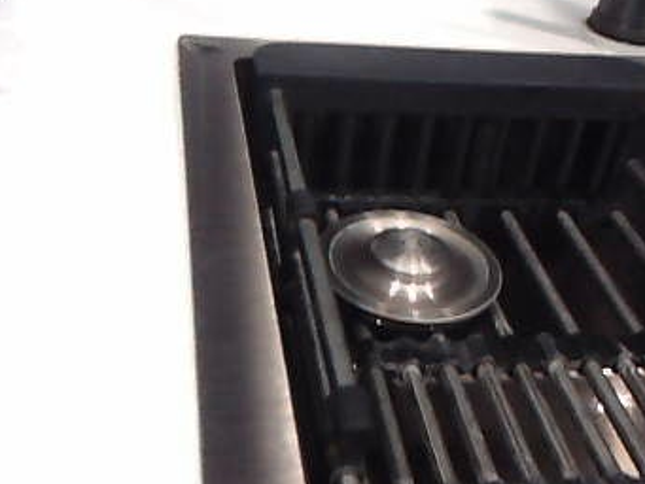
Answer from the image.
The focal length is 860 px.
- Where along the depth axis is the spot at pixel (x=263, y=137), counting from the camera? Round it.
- ~39 cm
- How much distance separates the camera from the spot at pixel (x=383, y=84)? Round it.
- ~41 cm
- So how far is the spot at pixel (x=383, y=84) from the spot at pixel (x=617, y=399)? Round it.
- ~18 cm
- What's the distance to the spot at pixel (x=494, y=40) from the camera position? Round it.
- ~48 cm
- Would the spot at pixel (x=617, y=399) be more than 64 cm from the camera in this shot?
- no
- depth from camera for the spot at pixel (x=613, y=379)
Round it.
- ~37 cm
